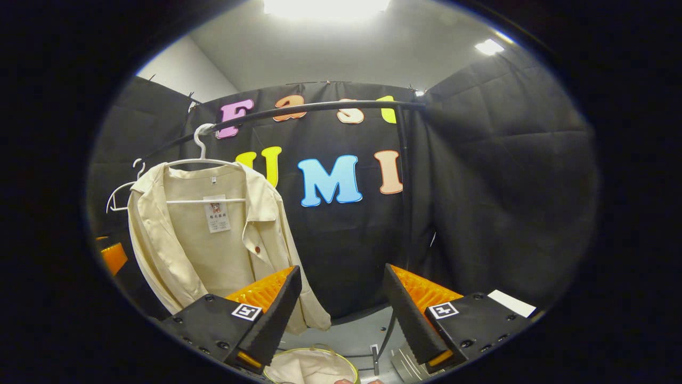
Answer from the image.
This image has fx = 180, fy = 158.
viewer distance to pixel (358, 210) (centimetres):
97.7
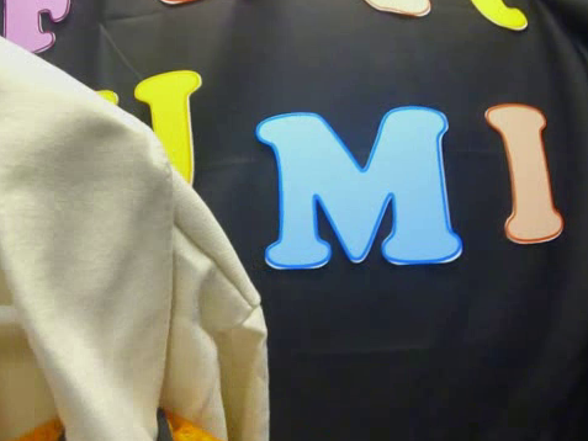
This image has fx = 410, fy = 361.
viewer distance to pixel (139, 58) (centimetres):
66.7
